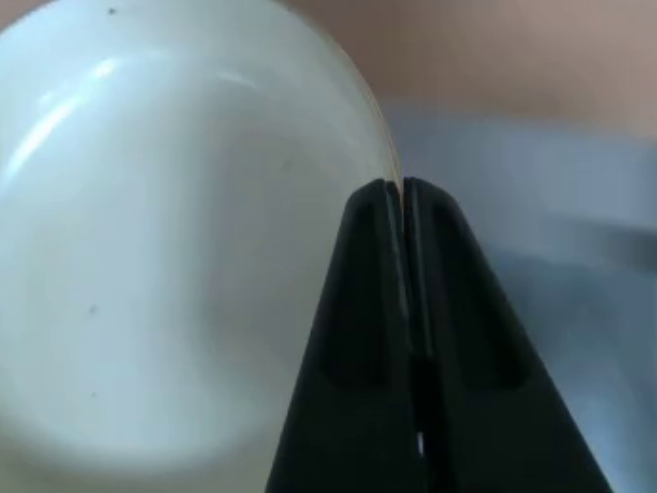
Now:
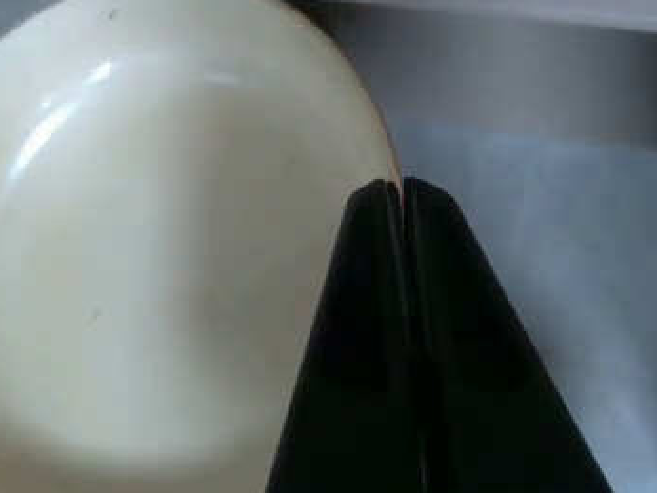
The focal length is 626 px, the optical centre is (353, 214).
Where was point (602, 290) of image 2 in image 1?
[593, 381]
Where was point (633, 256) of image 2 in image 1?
[619, 353]
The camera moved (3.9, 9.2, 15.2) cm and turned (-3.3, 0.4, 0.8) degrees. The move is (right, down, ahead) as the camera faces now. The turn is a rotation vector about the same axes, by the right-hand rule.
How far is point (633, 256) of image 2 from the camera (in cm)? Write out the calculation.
In image 1: (619, 353)
Lens distortion: small
Without the rotation = (619, 353) rotated by (3.3, -0.4, -0.8) degrees = (613, 312)
Disparity in y = 312 - 256 = 56 px
Pixels from centre = 312 - 214 = 98 px
Depth = (focal length * move down - pixels from centre * move ahead) / disparity = (626 * 9.2 - 98 * 15.2) / 56 = (5759.2 - 1489.6) / 56 = 4269.6 / 56 = 76.2 cm
